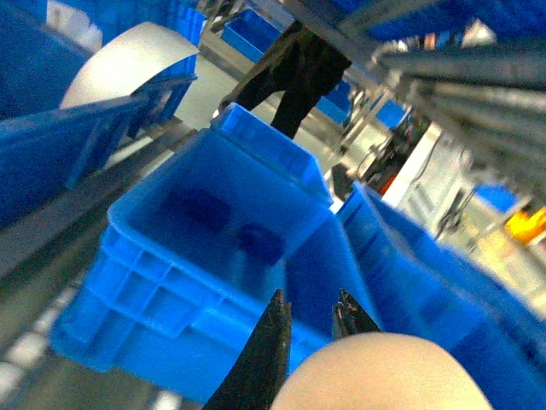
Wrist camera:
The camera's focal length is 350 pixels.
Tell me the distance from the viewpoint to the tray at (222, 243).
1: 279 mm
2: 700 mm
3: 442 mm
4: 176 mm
2
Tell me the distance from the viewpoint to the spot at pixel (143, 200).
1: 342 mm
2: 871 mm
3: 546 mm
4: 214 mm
1
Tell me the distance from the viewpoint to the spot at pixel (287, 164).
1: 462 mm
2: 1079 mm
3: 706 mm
2
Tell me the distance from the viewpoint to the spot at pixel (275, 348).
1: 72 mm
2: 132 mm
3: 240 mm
1
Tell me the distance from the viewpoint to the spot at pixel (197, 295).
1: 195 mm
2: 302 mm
2
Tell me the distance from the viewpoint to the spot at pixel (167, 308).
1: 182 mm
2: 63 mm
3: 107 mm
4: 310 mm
4
